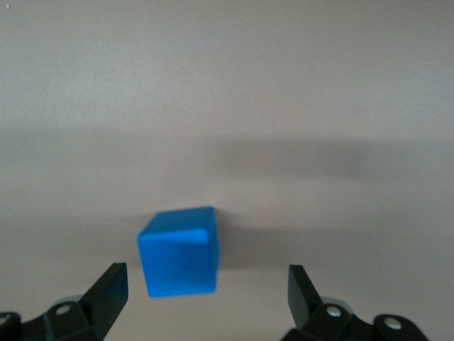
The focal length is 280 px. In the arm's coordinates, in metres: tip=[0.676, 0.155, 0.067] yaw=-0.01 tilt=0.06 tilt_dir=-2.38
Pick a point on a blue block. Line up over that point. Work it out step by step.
Blue block: pixel (179, 246)
Going straight down, the gripper lands at: (214, 253)
Offset right in the image ≈ -0.023 m
Offset up in the image ≈ 0.006 m
Image right, in the arm's axes = (cos(yaw), sin(yaw)) = (cos(-0.01), sin(-0.01)) = (1.000, -0.010)
Image up, in the arm's axes = (-sin(yaw), cos(yaw)) = (0.010, 1.000)
Move = offset right * image right + offset up * image up = -0.023 * (1.000, -0.010) + 0.006 * (0.010, 1.000) = (-0.023, 0.006) m
Target = tip + move = (0.676, 0.155) + (-0.023, 0.006) = (0.653, 0.161) m
Distance to move = sqrt((-0.023)^2 + 0.006^2) = 0.024 m
Lined up to begin with (within 0.02 m)? 0.024 >= 0.02, so no
